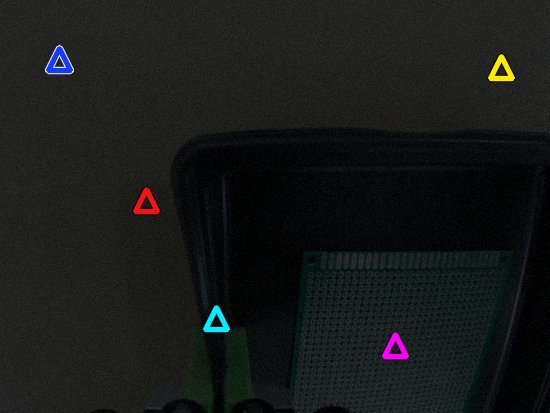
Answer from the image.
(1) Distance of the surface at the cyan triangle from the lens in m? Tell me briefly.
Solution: 0.121 metres from the camera.
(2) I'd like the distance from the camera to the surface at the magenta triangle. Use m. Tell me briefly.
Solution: I'd say 0.172 metres.
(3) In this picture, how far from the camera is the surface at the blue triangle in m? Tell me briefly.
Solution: It's 0.128 metres away.
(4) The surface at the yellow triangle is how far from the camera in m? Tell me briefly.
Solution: The depth is 0.147 metres.
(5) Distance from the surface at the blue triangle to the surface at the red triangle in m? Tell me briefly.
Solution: I get 0.051 metres.
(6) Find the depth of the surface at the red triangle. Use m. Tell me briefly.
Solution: The depth is 0.145 metres.
